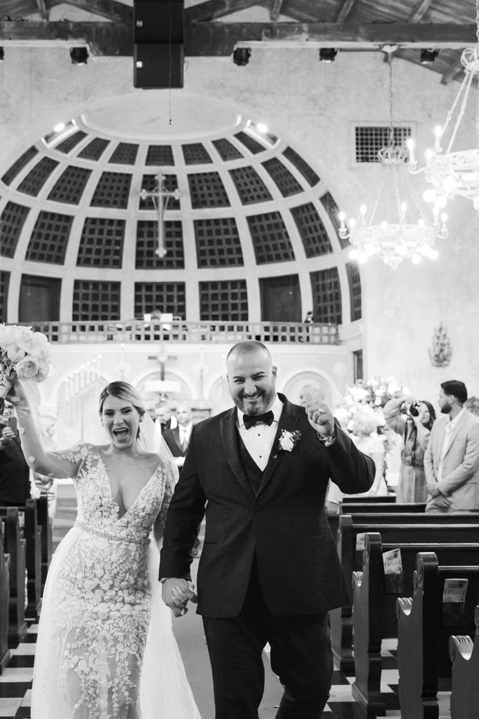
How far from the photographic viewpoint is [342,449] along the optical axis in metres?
3.95

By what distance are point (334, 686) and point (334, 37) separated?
11.3m

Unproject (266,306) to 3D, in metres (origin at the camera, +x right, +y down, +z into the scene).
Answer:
(0.59, -1.19, 25.83)

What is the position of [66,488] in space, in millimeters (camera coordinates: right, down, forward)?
(-2730, 2020, 18318)

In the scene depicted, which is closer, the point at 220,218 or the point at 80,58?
the point at 80,58

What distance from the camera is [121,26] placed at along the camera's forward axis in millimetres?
15970

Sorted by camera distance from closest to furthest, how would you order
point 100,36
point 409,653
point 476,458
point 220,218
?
1. point 409,653
2. point 476,458
3. point 100,36
4. point 220,218

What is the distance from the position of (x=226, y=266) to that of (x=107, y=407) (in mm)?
21617

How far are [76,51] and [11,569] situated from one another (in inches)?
433

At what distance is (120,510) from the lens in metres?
4.79

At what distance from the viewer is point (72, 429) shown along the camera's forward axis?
23568 mm

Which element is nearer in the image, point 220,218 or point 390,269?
point 390,269

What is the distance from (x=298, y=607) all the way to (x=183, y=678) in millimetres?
1629

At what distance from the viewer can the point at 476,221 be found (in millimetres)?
21478

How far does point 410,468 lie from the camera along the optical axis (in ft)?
31.8

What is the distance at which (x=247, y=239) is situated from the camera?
25725mm

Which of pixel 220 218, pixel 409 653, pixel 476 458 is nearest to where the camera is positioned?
pixel 409 653

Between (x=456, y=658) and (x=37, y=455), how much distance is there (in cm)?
185

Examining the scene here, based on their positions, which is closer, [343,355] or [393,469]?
[393,469]

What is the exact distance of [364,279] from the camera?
21.6 m

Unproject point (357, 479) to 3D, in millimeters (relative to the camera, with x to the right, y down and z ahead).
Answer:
(401, 407, 3979)

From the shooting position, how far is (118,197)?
25667 mm

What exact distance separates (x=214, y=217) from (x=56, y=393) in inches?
219
